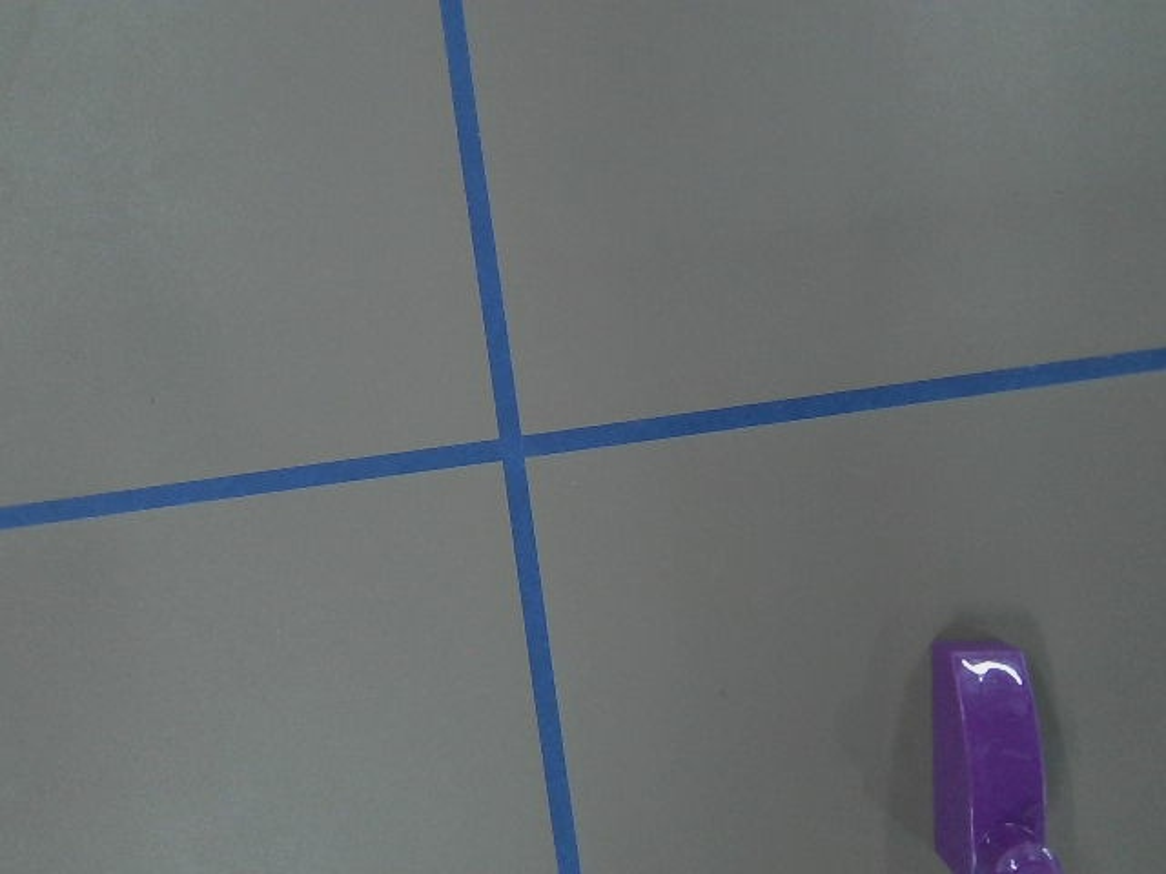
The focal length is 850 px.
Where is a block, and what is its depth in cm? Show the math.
Position in the image: (988, 767)
Endpoints: (934, 757), (1043, 755)
Apparent size = √((1043 − 934)² + (757 − 755)²) = 109 px
Actual size ≈ 4.4 cm
Depth = focal length × actual size ÷ apparent size = 850 × 4.4 ÷ 109 = 34.3 cm
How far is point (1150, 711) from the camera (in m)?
0.380
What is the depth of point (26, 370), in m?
0.391
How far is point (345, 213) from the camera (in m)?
0.387
